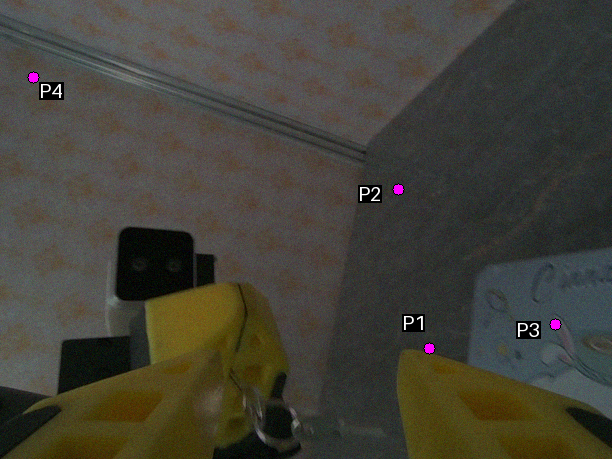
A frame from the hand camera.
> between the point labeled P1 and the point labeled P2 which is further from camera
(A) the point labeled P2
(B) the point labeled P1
(A)
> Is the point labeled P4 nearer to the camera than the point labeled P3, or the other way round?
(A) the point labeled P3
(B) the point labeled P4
(A)
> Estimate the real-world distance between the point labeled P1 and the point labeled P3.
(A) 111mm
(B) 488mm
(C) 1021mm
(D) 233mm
(D)
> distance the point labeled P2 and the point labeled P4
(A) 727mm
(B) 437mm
(A)
